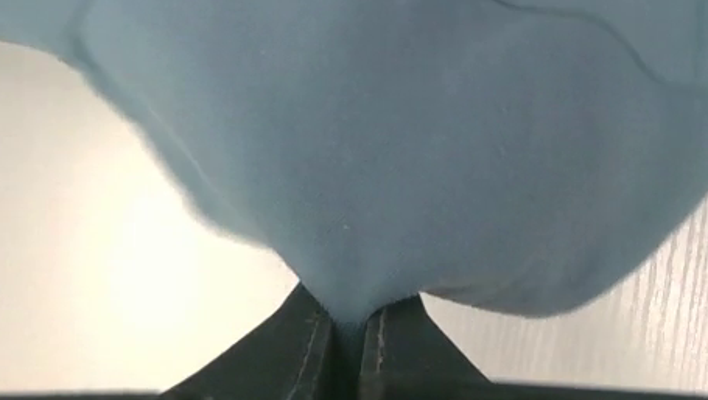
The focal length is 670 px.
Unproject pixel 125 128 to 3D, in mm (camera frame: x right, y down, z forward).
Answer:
(-97, -30, 286)

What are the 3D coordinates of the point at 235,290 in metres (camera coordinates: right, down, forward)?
(-0.048, 0.037, 0.277)

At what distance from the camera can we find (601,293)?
0.22 meters

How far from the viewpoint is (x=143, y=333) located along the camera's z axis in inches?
11.56

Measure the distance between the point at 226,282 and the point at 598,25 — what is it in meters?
0.17

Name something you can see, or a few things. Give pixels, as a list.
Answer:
- cloth (394, 182)

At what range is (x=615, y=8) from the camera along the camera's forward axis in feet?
0.65

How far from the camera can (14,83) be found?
30.2cm

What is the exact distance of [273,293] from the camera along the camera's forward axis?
27.2 centimetres

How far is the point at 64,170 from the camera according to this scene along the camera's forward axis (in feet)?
0.98

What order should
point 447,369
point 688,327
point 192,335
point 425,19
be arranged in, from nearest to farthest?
point 447,369 < point 425,19 < point 688,327 < point 192,335

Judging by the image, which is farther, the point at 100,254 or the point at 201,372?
the point at 100,254

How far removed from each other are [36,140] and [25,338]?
0.09 meters

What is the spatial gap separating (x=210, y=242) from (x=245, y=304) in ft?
0.10

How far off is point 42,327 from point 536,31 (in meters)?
0.25

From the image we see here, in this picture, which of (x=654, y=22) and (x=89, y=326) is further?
(x=89, y=326)

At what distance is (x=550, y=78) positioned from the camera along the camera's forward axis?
19.3 cm

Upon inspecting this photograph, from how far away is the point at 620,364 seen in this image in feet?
0.76
